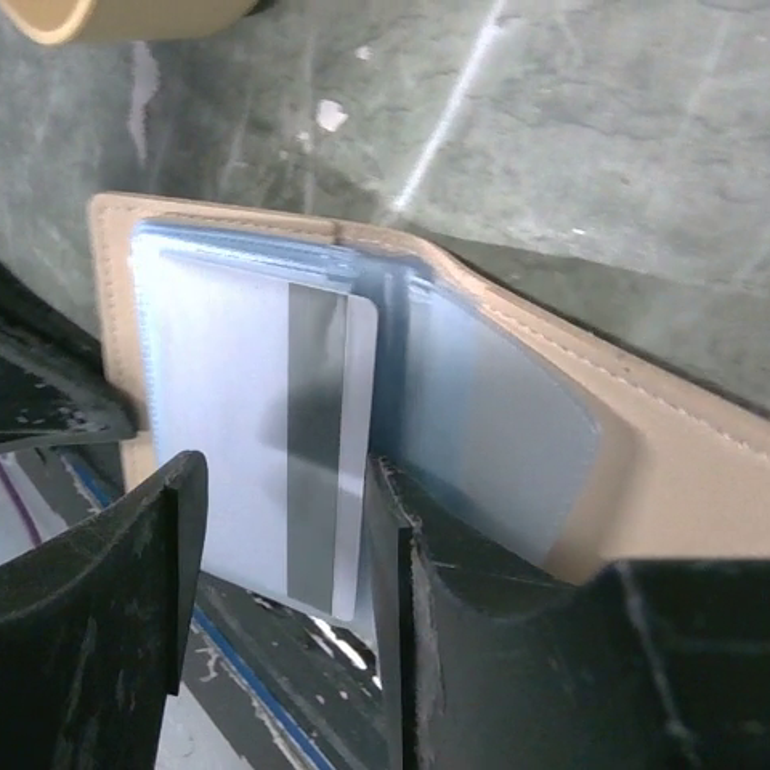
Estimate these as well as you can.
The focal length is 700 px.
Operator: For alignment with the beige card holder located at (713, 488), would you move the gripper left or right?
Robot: right
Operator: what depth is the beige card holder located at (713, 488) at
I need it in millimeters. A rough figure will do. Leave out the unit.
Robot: 102
